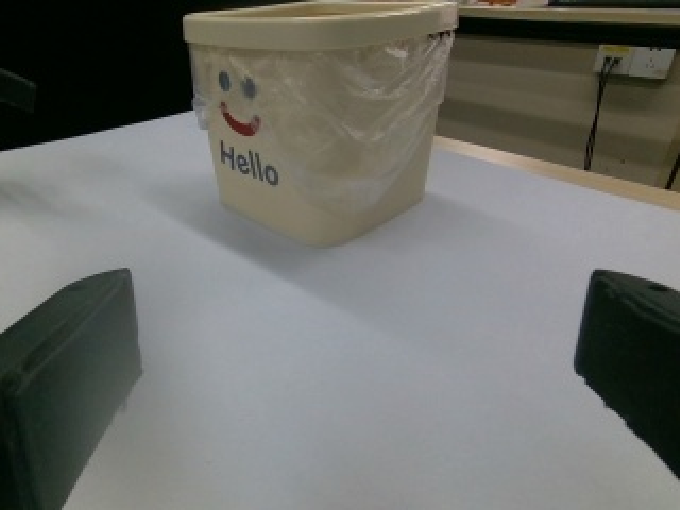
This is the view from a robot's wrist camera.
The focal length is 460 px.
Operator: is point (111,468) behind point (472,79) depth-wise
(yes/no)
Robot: No
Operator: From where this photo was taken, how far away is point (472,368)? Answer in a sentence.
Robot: The camera is 22.8 cm from point (472,368).
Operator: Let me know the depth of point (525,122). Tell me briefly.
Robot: Roughly 158.7 cm.
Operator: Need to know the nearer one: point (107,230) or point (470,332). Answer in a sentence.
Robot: Point (470,332) sits closer.
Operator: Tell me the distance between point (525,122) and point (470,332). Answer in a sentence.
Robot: My estimate is 152.8 cm.
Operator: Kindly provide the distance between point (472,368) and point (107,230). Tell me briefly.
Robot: Estimated: 28.0 cm.
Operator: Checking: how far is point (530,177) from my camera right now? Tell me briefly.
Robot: Depth: 43.6 cm.
